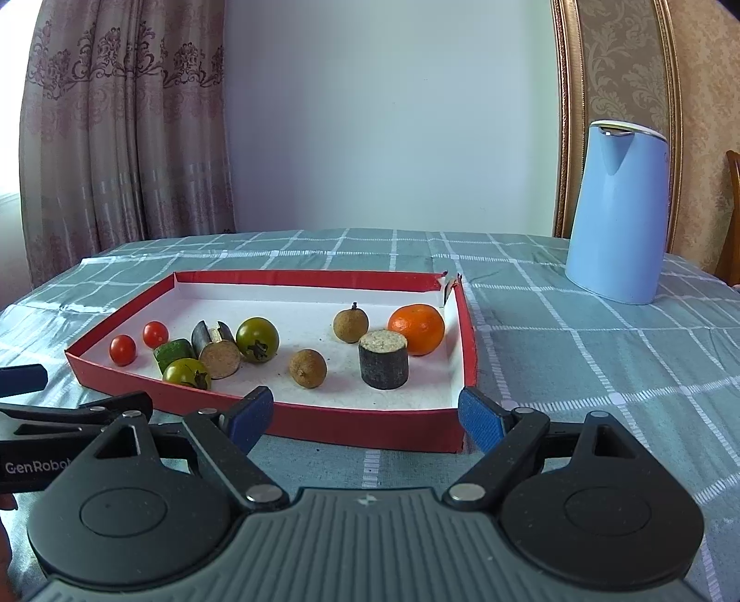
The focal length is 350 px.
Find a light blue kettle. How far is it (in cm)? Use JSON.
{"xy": [617, 211], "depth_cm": 33.3}
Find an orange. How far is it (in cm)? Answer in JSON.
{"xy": [416, 329], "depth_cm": 25.7}
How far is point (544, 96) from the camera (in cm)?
78.5
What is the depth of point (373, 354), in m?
0.221
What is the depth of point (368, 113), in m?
1.011
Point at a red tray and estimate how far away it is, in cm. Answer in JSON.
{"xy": [361, 428], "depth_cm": 17.5}
